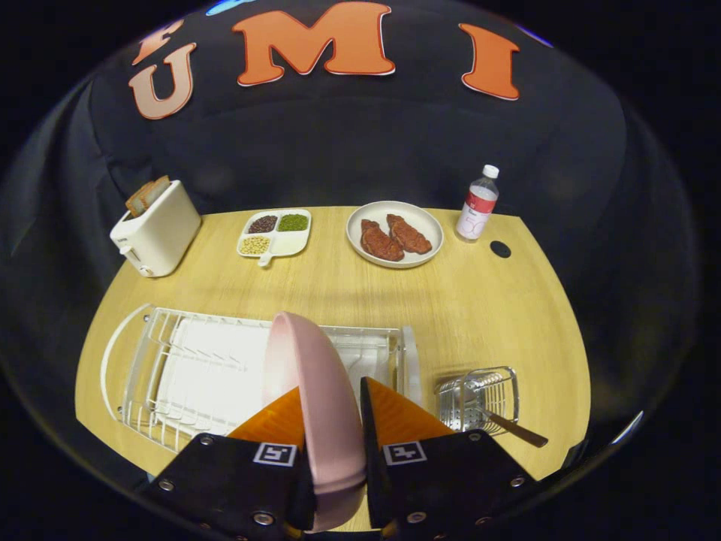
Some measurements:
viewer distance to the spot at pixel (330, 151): 20.1 inches.
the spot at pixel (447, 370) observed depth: 12.0 inches.
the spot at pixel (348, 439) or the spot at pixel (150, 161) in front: The spot at pixel (348, 439).
